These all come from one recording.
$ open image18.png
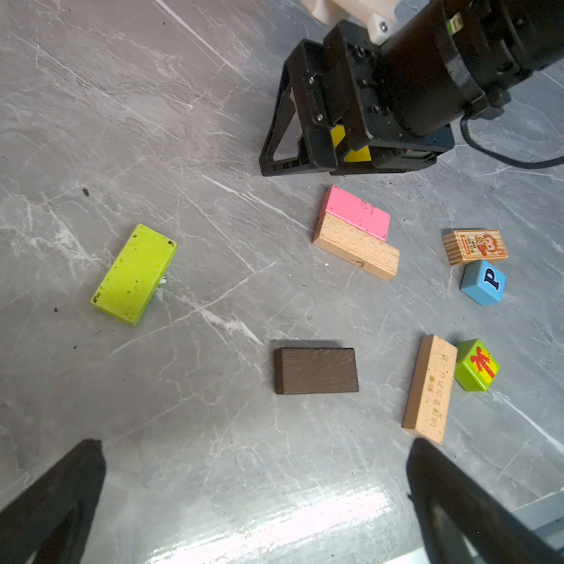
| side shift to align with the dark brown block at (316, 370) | 1.8 inches right |
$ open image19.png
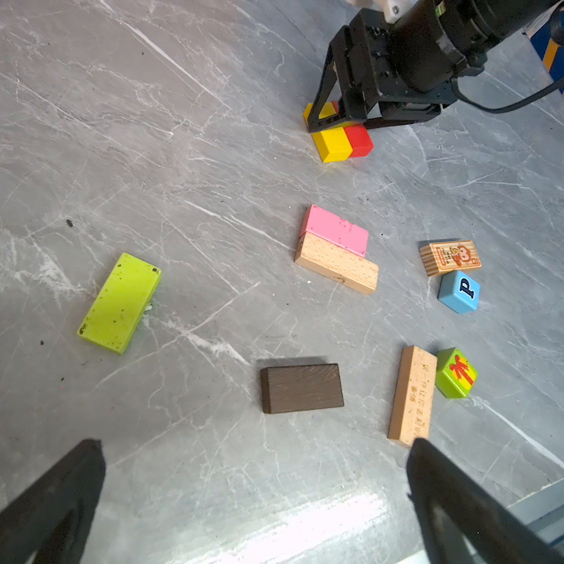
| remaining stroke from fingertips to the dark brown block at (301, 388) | 4.4 inches |
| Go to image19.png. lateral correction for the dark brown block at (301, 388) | 1.4 inches right |
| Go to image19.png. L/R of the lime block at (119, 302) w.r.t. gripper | left |
